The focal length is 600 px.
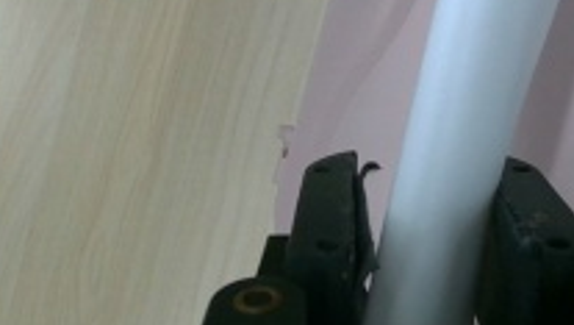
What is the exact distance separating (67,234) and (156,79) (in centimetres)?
10.9

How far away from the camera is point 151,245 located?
36.4cm

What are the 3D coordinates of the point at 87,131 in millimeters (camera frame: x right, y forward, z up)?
(-116, 375, 18)

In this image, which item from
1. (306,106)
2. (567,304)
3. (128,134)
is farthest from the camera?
(128,134)

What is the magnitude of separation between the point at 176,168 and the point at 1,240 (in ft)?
0.408

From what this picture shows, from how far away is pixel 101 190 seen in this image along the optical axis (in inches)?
14.68

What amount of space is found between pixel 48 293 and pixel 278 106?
0.183 meters

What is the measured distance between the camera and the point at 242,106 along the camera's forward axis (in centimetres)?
34.5

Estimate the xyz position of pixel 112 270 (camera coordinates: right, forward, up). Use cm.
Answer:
(-10.1, 37.3, -6.4)

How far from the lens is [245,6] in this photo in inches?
13.50

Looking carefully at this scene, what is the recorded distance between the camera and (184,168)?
1.170 feet

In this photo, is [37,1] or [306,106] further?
[37,1]

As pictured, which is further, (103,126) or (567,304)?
(103,126)

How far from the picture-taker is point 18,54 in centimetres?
38.7

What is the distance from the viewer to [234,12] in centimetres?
34.5

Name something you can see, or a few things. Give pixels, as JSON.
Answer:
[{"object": "white handle", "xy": [475, 34]}]

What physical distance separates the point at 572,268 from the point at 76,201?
34.4 cm

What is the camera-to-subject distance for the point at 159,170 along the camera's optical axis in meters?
0.361
